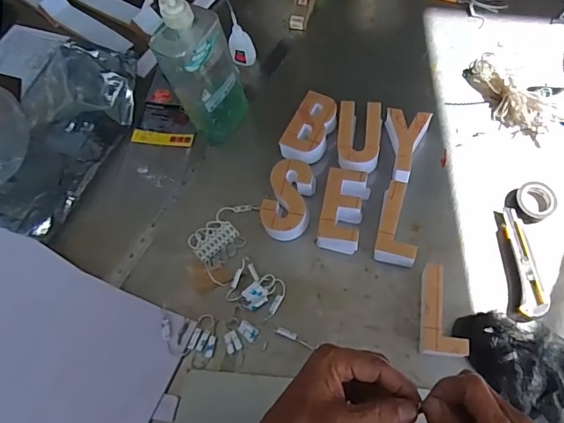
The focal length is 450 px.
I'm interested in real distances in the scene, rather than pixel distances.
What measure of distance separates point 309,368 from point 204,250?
0.332m

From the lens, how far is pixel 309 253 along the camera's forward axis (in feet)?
2.198

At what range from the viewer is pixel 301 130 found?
0.700 meters

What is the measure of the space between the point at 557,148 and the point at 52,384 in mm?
911

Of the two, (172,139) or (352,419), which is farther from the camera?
(172,139)

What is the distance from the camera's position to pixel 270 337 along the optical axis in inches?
24.86

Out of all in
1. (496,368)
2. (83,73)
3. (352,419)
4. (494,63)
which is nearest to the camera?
(352,419)

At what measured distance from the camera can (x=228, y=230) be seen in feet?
2.290

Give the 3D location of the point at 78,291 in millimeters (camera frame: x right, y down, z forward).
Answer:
(-324, 125, 837)

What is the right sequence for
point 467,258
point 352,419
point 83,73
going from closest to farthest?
point 352,419 < point 467,258 < point 83,73

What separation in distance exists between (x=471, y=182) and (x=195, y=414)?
494 mm

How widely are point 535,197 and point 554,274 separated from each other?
11.7cm

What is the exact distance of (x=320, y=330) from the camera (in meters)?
0.628

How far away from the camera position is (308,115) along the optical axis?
2.306 ft

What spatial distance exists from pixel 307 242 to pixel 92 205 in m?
0.323

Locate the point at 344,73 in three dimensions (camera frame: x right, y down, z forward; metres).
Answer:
(0.139, -0.303, 0.959)

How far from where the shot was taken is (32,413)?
0.855m

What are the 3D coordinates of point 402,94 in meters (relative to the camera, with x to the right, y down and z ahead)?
(0.272, -0.265, 0.972)

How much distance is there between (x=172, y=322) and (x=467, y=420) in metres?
0.413

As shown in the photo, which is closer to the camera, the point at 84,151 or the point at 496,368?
the point at 496,368

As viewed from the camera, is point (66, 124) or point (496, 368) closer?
point (496, 368)

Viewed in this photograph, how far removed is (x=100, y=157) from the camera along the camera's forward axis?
75.5 cm

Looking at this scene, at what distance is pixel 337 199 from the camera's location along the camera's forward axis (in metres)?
0.645
